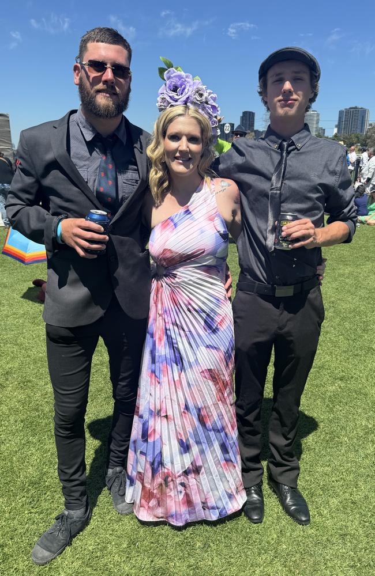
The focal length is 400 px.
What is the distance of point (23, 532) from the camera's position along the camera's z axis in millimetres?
2332

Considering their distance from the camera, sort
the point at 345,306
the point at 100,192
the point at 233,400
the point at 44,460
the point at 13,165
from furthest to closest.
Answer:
the point at 13,165 → the point at 345,306 → the point at 44,460 → the point at 233,400 → the point at 100,192

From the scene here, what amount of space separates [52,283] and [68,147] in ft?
2.28

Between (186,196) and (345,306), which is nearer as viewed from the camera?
(186,196)

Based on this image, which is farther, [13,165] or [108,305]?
[13,165]

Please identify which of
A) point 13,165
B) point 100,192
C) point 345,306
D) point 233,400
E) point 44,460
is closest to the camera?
point 100,192

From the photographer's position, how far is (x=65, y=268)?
6.79 feet

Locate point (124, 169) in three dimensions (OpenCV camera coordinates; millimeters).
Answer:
(-333, -624, 2113)

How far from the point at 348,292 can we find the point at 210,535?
4761 millimetres

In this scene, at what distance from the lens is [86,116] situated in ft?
6.64

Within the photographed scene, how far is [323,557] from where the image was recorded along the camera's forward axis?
7.23 feet

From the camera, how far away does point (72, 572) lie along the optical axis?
2109mm

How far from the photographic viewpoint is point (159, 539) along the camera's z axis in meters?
2.30

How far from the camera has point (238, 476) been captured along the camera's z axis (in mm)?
2492

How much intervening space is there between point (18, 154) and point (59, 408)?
1.35 m

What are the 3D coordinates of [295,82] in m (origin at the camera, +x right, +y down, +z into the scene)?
(0.57, -1.08, 2.11)

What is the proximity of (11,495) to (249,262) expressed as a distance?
2.12m

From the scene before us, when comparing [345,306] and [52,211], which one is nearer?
[52,211]

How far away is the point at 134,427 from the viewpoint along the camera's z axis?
2457mm

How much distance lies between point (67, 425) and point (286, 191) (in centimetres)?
174

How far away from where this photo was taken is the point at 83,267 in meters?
2.07

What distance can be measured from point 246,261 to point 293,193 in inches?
17.7

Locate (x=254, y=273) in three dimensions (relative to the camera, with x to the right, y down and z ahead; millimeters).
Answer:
(381, -81, 2293)
